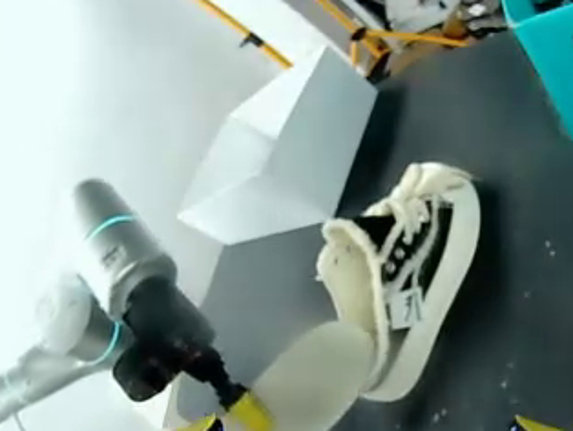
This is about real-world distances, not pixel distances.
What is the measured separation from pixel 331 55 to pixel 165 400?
3.774ft

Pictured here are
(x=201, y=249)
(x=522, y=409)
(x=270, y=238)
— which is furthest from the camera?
(x=201, y=249)

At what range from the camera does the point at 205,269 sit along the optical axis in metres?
1.766

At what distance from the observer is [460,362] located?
0.994 feet

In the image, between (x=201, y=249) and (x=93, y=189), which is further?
(x=201, y=249)

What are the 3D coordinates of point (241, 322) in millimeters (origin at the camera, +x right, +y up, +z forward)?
(-83, -186, 670)

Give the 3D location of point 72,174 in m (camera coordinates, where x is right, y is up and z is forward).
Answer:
(-0.938, 0.218, 1.496)

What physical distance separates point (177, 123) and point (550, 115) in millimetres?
1705

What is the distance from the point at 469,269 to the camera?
0.349 m

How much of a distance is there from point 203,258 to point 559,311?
1645 mm

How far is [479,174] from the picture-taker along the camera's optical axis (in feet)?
1.320

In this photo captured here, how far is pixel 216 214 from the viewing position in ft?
2.416

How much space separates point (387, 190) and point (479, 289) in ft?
0.738

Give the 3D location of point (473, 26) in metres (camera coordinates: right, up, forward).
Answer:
(0.801, 0.936, 1.513)

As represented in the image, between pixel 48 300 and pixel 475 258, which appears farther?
pixel 48 300

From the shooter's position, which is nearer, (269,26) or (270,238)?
(270,238)

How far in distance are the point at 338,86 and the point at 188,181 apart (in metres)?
1.280

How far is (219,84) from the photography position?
1966mm

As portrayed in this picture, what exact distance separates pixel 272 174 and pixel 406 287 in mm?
280

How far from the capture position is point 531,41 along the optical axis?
9.91 inches

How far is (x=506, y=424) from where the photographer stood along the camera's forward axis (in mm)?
236

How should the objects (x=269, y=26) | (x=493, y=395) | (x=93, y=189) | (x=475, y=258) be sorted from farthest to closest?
(x=269, y=26)
(x=93, y=189)
(x=475, y=258)
(x=493, y=395)

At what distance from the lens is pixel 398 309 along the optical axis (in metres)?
0.321
